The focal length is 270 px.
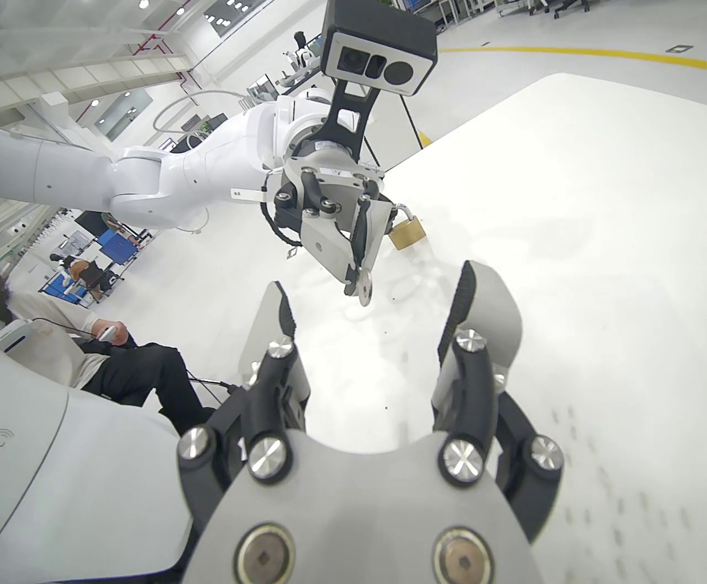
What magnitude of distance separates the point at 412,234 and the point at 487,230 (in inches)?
3.57

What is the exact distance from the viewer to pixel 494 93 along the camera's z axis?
204.8 cm

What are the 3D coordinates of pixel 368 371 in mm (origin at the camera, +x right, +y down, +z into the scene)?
(14, 92, 264)

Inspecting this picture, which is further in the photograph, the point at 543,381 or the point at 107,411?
the point at 107,411

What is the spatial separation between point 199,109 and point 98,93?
5.433ft

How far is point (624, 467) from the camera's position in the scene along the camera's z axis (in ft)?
0.418

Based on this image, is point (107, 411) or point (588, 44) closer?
point (107, 411)

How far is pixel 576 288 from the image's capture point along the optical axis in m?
0.206

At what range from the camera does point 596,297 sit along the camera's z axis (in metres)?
0.193

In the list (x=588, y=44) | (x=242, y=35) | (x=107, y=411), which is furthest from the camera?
(x=242, y=35)

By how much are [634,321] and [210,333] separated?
239.8cm

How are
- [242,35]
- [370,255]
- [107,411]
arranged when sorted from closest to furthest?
[370,255]
[107,411]
[242,35]

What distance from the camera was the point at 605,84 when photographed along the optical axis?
35.7 centimetres

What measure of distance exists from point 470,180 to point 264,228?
9.331 ft

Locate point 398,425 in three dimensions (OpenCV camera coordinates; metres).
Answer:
(0.036, 0.119, 0.213)

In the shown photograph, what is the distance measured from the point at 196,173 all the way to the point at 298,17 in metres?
6.329

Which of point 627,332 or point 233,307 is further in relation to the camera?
point 233,307

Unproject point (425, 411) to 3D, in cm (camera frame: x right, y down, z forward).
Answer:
(5.7, 10.5, 20.8)

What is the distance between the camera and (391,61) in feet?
0.513

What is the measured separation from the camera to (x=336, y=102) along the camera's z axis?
0.692ft

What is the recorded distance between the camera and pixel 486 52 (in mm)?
2826

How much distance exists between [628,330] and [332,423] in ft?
0.801

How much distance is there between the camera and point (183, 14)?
4397 millimetres
